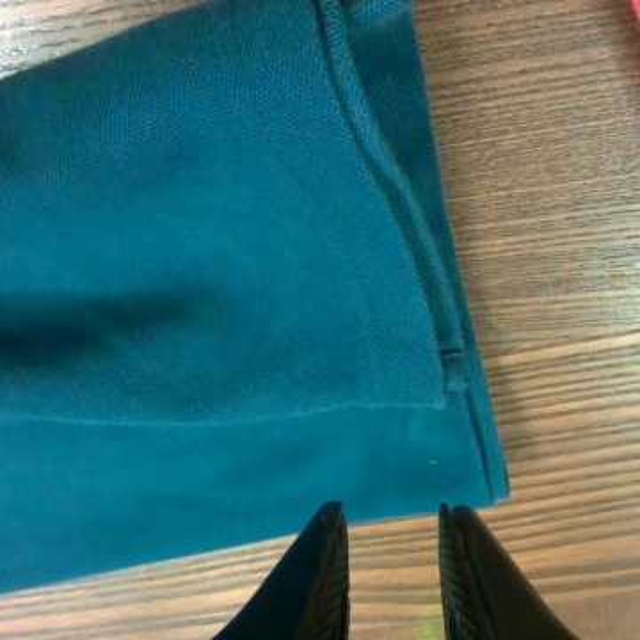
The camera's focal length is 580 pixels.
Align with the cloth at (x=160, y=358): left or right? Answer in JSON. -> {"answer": "left"}
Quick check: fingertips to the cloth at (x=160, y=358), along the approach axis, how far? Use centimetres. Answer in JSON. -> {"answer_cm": 8.1}
